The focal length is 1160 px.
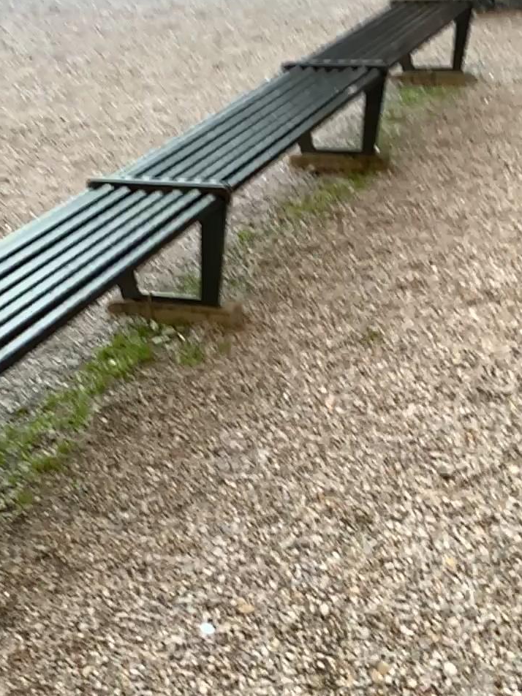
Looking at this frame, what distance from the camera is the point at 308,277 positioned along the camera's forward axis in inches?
172

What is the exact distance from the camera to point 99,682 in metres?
2.35

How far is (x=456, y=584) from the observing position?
2.58 m

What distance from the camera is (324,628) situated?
247 cm

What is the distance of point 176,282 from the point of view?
447 cm

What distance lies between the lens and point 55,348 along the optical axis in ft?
12.8

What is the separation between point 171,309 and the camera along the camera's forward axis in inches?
165

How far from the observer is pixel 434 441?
316cm

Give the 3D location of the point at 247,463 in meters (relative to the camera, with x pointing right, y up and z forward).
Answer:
(-0.04, -0.31, 3.13)

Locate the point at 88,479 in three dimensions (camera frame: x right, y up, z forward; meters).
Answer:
(-0.46, -0.35, 3.10)

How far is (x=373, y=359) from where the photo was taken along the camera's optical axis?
3663 millimetres
